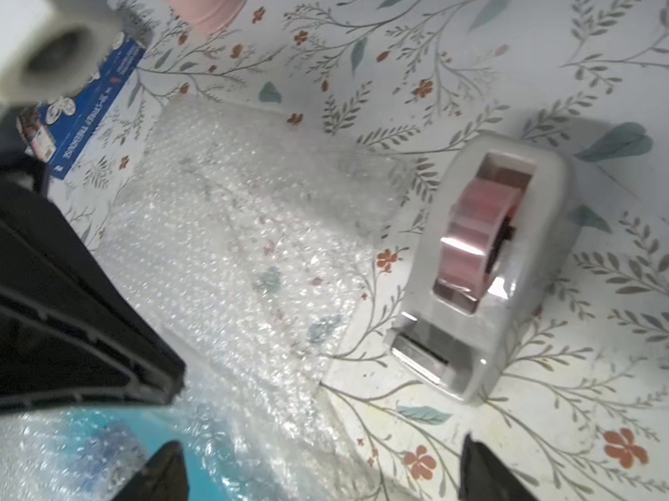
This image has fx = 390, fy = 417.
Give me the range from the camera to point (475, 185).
About 173 millimetres.

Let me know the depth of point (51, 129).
I'd estimate 502 millimetres.

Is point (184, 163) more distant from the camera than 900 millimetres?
no

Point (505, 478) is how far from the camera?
Close to 79 millimetres.

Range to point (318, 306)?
264 millimetres or so.

